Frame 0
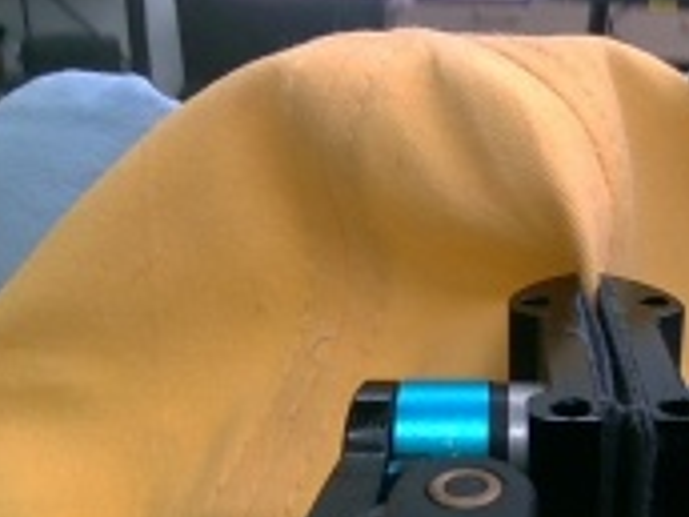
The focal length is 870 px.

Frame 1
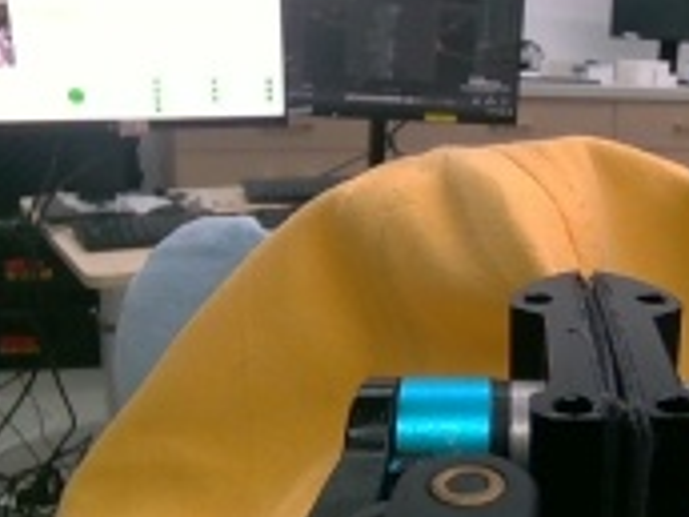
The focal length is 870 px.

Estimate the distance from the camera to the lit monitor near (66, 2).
1487mm.
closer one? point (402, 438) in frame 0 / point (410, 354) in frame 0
Point (402, 438) in frame 0.
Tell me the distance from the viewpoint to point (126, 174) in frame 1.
2084mm.
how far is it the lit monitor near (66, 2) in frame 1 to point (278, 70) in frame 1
351mm.
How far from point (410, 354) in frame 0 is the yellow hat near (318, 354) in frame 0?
14mm.
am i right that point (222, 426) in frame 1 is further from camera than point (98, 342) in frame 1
No.
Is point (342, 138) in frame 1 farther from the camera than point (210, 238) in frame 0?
Yes.
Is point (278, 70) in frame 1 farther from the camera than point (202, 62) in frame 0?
No.
